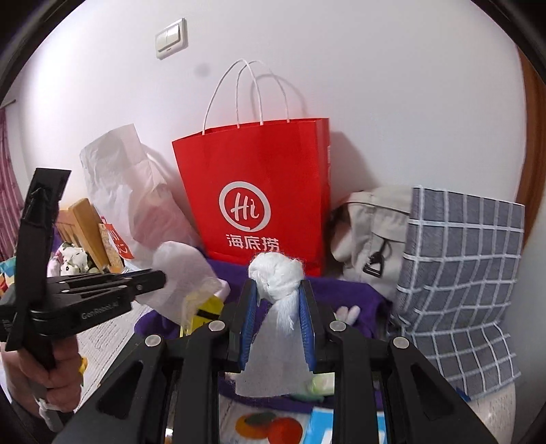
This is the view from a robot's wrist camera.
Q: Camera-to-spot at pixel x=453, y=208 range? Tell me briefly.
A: Maybe 19.2 cm.
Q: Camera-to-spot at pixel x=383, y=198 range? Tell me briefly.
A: Maybe 26.1 cm.
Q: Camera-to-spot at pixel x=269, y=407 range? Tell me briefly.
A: Maybe 19.3 cm.
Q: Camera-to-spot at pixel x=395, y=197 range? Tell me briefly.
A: Maybe 25.7 cm.
